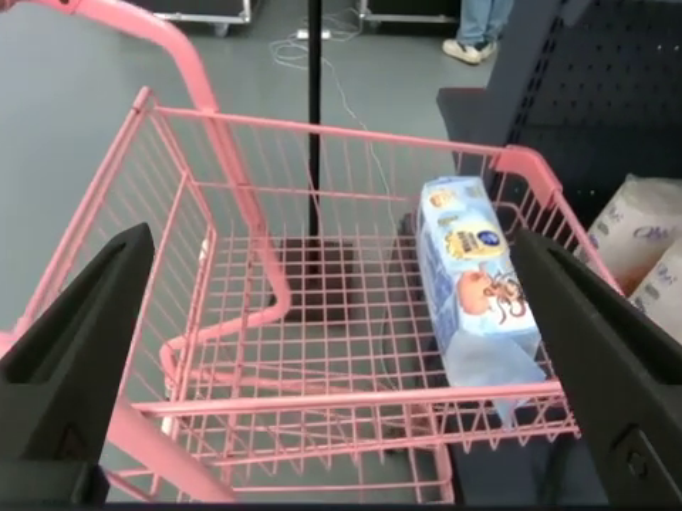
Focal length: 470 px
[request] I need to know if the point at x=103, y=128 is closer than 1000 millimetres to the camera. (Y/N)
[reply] N
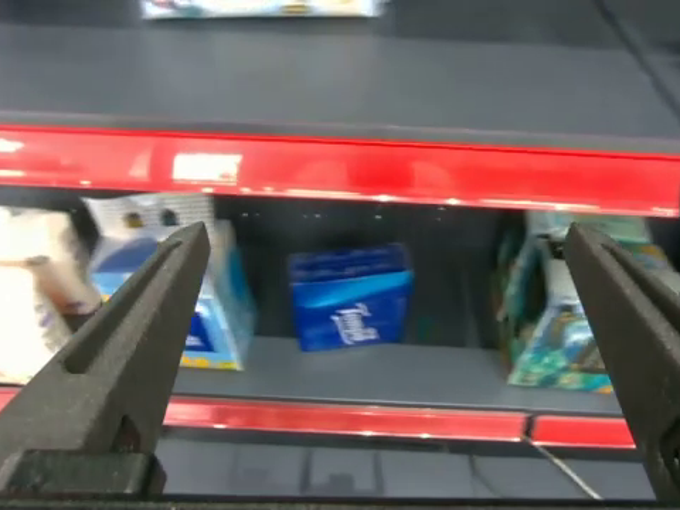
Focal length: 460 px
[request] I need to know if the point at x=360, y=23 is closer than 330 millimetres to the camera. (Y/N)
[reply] N
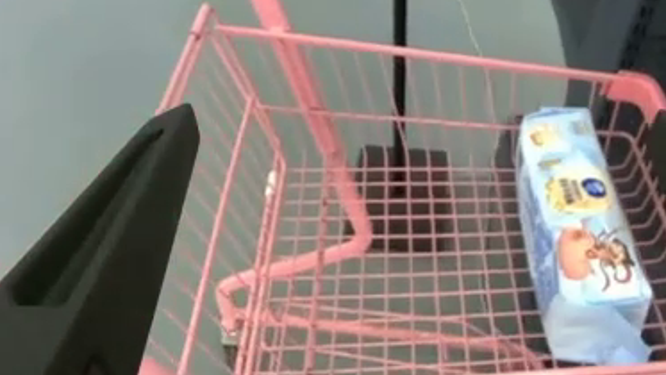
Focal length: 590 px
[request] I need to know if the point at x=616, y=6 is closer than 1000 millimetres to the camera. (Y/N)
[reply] Y
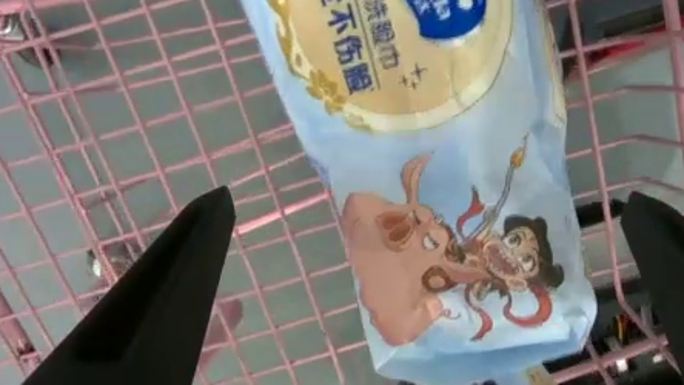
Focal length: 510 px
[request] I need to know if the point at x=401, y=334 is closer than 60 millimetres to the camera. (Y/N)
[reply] N
